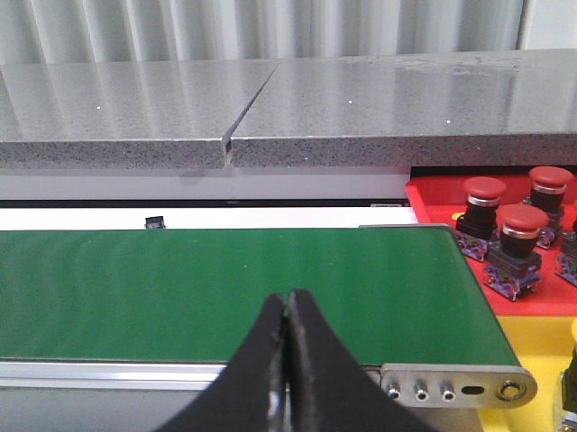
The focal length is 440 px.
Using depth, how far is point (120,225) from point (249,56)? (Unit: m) 0.715m
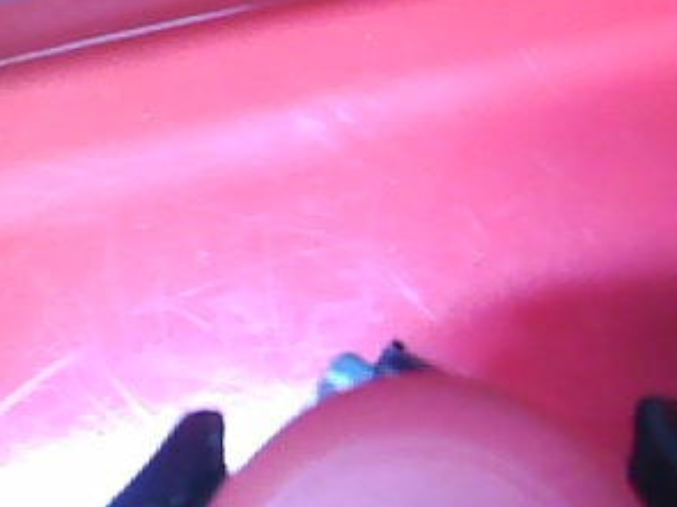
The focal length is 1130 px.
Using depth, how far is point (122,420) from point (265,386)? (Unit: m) 0.025m
